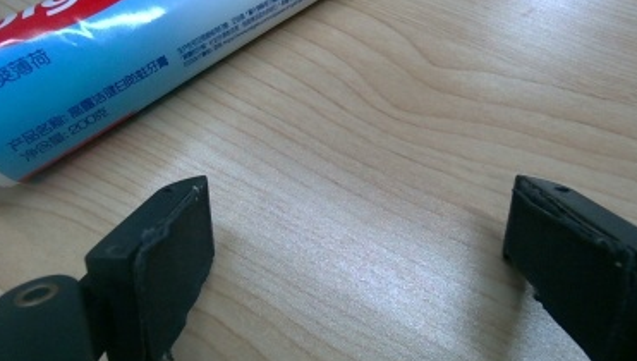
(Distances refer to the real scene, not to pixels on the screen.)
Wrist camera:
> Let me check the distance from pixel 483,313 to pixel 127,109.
About 4.6 in
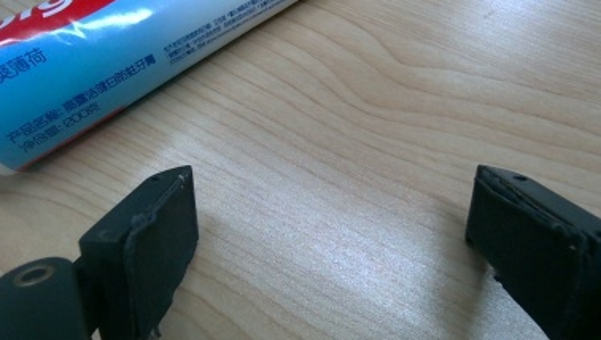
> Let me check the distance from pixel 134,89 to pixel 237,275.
About 2.7 in
